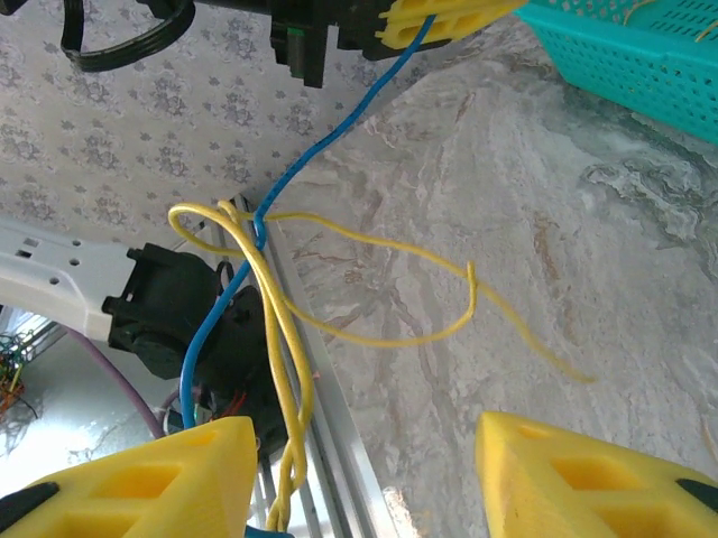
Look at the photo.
sideways and up-down gripper shift to the teal basket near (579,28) - Right by 15.4 cm, up by 9.5 cm
gripper advance needed to reach the teal basket - 27.9 cm
